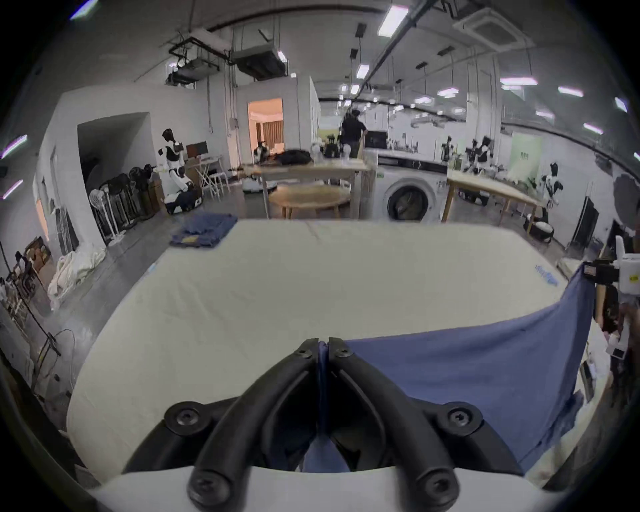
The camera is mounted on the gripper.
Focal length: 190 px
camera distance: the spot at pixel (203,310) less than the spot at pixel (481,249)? yes
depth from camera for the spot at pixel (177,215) 277 centimeters
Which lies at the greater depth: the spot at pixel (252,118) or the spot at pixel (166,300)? the spot at pixel (252,118)
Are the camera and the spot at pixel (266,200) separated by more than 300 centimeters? no
